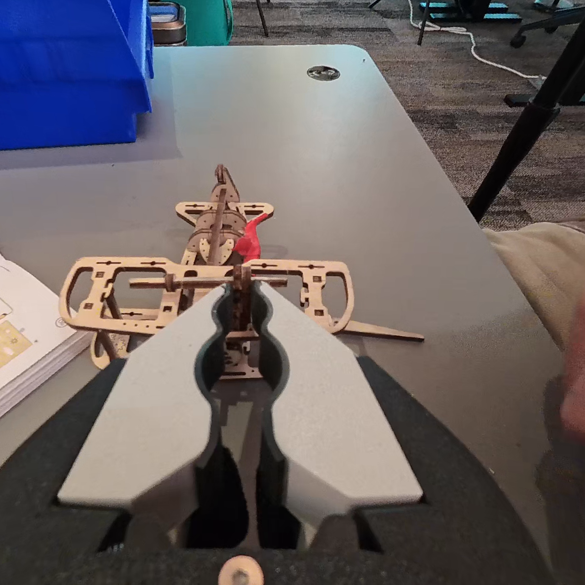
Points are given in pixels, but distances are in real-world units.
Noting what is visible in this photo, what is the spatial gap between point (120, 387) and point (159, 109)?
344 mm

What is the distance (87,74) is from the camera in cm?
26.0

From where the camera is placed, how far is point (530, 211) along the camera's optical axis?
4.660ft

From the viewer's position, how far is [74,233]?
238 millimetres

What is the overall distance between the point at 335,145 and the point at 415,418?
299mm

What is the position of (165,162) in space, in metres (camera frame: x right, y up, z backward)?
(-0.106, 0.103, -0.299)

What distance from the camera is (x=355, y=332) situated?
212mm

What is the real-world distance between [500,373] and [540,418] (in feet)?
0.088

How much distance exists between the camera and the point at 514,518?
0.207 feet

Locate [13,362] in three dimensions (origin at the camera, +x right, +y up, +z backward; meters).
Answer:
(-0.132, -0.034, -0.155)

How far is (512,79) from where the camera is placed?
211.0 cm

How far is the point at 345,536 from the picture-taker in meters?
0.056

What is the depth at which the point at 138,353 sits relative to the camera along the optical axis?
3.63 inches

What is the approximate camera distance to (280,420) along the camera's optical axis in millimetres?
77

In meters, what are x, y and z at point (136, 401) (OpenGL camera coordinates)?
(-0.036, -0.025, -0.077)
